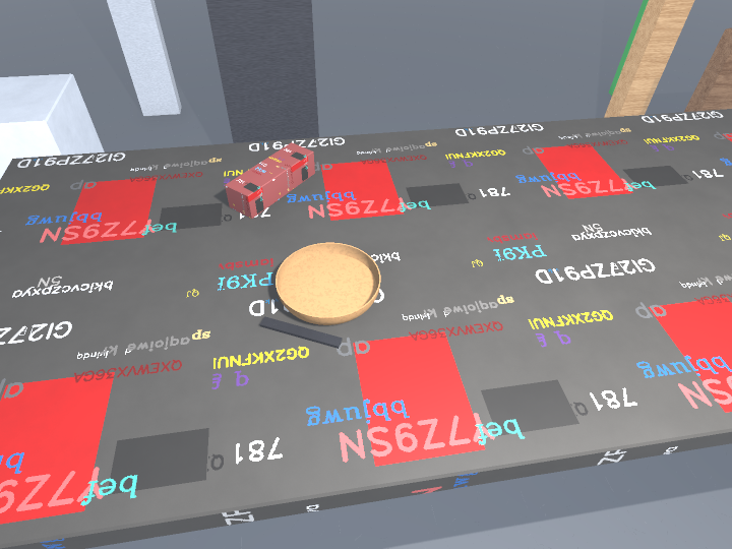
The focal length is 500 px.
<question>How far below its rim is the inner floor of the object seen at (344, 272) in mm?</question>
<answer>13</answer>
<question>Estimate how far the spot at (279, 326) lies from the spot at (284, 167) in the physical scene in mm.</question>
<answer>228</answer>
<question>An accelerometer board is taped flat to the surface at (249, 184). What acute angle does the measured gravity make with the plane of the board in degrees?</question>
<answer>90</answer>
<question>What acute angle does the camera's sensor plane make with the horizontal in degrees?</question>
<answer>45</answer>
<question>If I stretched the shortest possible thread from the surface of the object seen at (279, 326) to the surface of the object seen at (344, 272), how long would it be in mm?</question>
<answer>6</answer>
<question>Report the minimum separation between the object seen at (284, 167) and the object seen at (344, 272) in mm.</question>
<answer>96</answer>
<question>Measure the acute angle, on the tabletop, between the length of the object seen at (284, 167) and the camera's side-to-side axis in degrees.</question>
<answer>55</answer>
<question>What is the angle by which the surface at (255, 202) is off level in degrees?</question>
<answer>90</answer>
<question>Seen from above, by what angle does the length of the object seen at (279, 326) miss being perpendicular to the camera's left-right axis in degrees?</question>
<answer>73</answer>
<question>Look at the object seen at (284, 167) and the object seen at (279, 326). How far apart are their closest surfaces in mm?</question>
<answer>157</answer>
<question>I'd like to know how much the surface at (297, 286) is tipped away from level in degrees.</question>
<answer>0</answer>
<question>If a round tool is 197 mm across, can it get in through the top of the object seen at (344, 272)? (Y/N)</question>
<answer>N.</answer>
